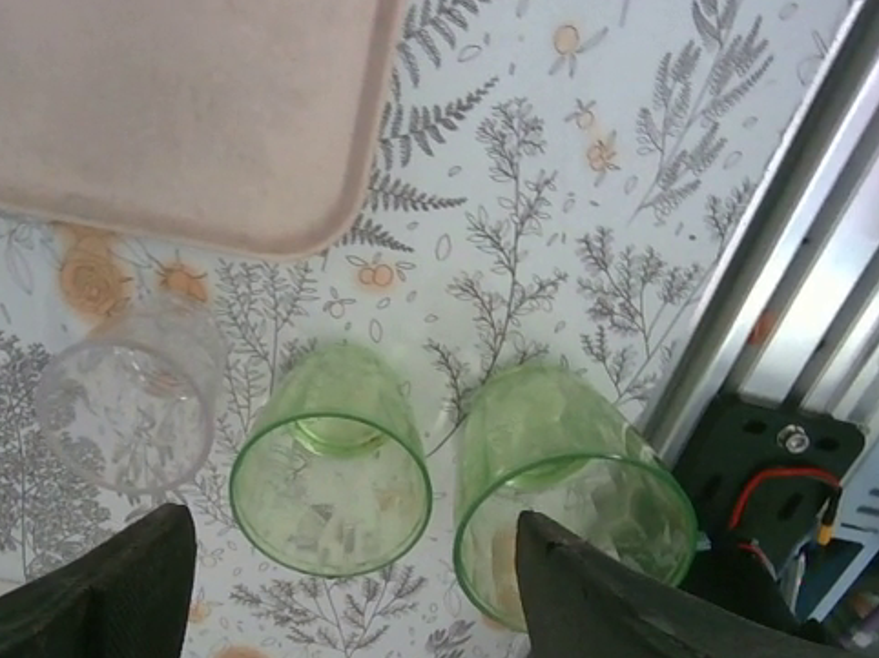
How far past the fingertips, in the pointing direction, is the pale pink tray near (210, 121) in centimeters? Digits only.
17.5
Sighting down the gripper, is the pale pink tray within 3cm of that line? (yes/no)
No.
